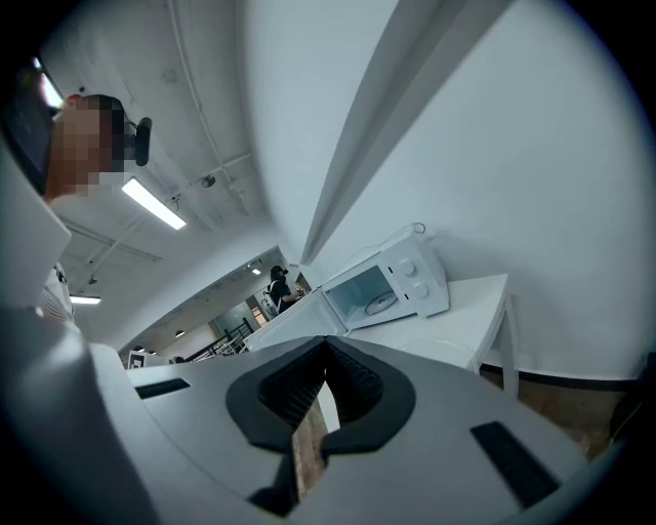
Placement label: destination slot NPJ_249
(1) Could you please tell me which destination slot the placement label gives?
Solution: NPJ_249
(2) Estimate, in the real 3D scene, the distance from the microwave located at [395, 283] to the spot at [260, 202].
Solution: roughly 358.8 centimetres
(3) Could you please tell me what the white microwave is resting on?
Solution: A white table
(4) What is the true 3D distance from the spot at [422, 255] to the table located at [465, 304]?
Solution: roughly 19.8 centimetres
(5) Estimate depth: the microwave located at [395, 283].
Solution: roughly 47.5 centimetres
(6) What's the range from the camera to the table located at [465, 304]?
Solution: roughly 34.9 centimetres
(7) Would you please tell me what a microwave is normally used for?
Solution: It is normally used for heating or cooking food.
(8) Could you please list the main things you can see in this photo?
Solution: There is a white appliance with two knobs, a white table, dark gripper jaws, ceiling lights and some people.
